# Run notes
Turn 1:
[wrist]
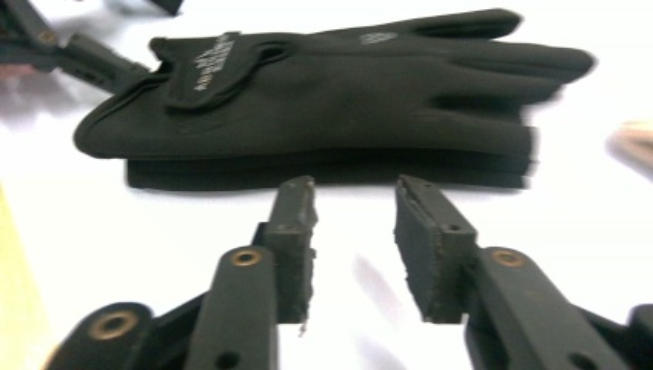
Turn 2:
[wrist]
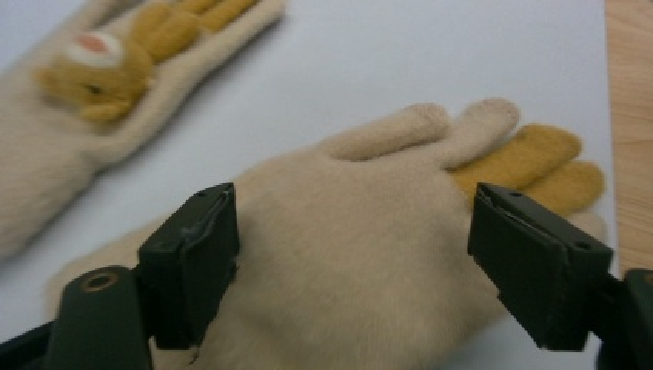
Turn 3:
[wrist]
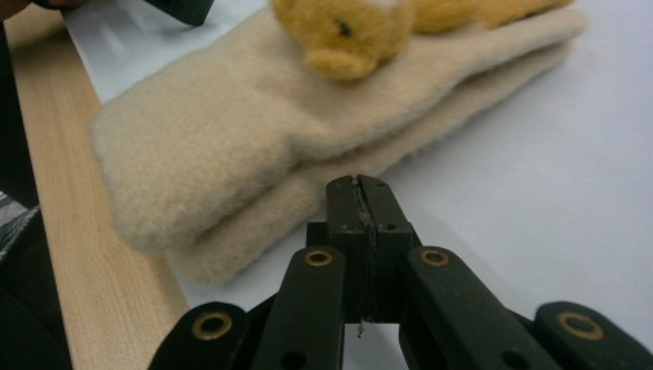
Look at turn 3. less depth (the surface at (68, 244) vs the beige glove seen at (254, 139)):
the beige glove seen at (254, 139)
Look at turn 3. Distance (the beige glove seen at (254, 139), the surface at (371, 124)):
4 cm
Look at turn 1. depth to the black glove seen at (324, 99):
15 cm
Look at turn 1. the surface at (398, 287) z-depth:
13 cm
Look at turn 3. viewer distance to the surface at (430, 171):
14 cm
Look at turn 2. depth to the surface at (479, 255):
9 cm
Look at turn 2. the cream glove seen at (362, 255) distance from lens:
10 cm
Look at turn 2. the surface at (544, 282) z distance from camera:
7 cm
